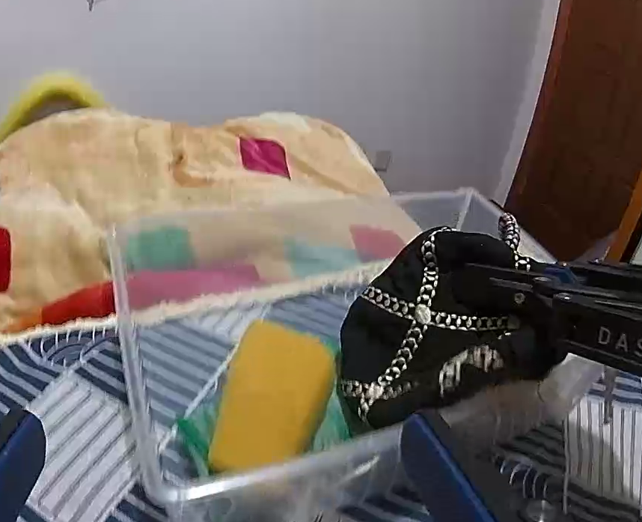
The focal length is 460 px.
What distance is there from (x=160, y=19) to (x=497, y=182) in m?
1.940

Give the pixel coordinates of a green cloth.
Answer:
(198, 434)

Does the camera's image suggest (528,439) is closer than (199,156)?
Yes

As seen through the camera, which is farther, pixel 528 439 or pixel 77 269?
pixel 77 269

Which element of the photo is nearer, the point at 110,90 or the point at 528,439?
the point at 528,439

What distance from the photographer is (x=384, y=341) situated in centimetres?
20.8

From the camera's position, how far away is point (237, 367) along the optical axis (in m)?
0.177

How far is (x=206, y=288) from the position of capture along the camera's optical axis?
0.289 metres

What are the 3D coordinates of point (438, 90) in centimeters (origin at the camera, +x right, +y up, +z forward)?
(54.6, 74.8, 191.7)

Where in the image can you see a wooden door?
(613, 65)

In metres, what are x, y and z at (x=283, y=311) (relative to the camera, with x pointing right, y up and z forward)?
(-0.024, -0.034, 0.304)

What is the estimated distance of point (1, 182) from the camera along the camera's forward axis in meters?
0.541

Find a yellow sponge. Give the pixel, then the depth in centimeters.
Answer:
(271,394), 17.0 centimeters

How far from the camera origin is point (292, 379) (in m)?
0.175

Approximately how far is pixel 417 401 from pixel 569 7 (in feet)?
8.064

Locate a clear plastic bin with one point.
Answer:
(149, 373)

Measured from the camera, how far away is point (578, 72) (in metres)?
1.874

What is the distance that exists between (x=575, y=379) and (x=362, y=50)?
1662 millimetres

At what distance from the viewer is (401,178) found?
2095 millimetres

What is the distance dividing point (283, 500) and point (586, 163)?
2264mm

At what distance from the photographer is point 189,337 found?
0.885ft
